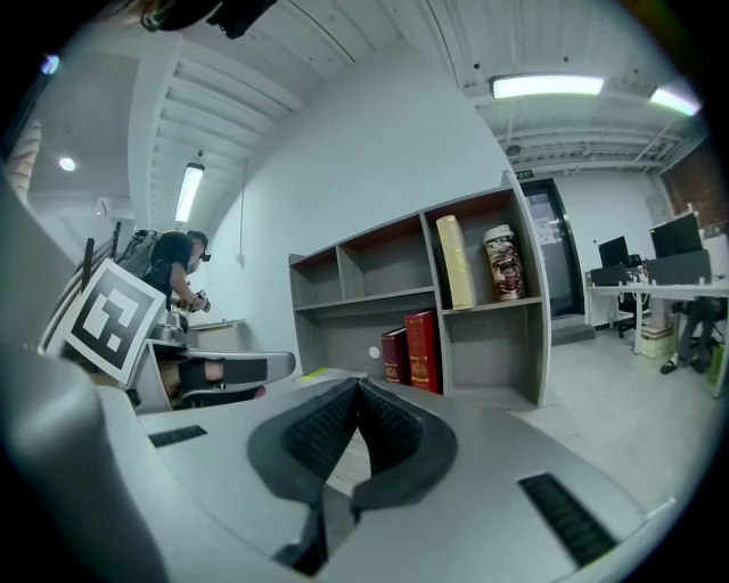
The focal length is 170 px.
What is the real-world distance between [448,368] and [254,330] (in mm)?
1433

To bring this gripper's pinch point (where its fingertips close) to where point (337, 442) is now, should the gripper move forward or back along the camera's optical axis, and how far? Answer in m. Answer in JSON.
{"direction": "back", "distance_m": 0.027}

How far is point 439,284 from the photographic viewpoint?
1.432ft

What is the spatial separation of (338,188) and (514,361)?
39.80 inches

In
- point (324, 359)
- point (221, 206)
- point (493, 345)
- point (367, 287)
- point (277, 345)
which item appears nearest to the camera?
point (493, 345)

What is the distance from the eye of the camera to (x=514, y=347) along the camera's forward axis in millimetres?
410

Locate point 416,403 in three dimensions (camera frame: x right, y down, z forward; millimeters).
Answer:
(25, 52, 71)

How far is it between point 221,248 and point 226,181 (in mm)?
959

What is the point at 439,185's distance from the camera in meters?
0.535

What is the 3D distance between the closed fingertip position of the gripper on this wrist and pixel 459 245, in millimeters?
380

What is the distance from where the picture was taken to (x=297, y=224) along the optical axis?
0.951m

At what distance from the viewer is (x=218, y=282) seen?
1874 mm

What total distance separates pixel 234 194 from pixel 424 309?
2.416 metres

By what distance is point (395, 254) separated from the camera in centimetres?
62.1

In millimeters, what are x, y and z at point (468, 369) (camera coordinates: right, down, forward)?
(346, 252, 484)

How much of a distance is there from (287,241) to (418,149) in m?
0.868

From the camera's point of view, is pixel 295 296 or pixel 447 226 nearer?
pixel 447 226

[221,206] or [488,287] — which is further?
[221,206]

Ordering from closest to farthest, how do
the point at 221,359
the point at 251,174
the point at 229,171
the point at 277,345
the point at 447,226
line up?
1. the point at 221,359
2. the point at 447,226
3. the point at 277,345
4. the point at 251,174
5. the point at 229,171

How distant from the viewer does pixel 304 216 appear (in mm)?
918

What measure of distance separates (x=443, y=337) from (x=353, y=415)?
38.0 cm

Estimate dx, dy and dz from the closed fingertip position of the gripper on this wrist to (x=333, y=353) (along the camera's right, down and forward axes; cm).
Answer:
(-13.7, 24.3, 69.6)

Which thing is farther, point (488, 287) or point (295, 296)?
point (295, 296)

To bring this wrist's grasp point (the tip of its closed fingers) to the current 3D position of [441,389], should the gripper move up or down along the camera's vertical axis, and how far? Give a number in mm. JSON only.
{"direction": "down", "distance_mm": 234}

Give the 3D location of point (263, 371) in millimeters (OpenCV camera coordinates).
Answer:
(-79, 64, 120)

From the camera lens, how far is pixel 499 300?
0.394 meters

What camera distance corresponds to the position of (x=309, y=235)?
89.8 centimetres
